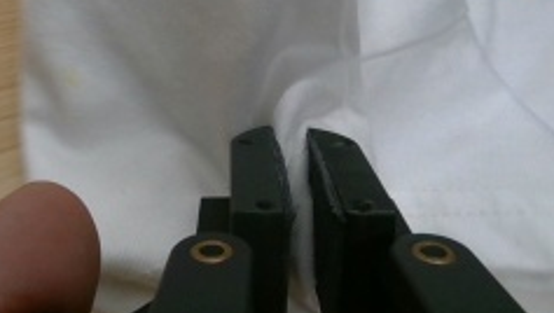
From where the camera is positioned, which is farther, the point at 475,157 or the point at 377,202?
the point at 475,157

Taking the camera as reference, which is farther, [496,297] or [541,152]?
[541,152]

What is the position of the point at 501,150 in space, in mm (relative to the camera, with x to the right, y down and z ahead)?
(57, -2, 132)

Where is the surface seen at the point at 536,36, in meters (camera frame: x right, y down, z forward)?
(0.085, -0.040, 0.170)

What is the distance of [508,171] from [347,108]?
0.140ft

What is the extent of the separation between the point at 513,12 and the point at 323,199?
12.6 centimetres

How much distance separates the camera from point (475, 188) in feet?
0.403

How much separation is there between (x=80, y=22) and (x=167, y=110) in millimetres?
31

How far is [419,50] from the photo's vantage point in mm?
155

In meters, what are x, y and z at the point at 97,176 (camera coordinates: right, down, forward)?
(-0.038, 0.004, 0.104)

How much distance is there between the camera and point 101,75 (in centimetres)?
11.6

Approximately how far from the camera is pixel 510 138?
13.5 centimetres

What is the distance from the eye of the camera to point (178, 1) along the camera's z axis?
112mm

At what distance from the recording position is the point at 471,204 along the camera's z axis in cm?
11.9

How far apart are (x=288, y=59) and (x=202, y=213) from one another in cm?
4.4

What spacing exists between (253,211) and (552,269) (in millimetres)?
71

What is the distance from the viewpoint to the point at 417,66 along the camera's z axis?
5.98 inches

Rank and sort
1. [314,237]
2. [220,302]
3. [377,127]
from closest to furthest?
1. [220,302]
2. [314,237]
3. [377,127]

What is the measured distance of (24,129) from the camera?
0.370ft

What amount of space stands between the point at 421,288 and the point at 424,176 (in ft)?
0.213

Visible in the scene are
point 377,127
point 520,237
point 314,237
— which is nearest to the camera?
point 314,237

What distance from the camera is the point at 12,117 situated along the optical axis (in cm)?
11.8

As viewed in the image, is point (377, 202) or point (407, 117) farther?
point (407, 117)
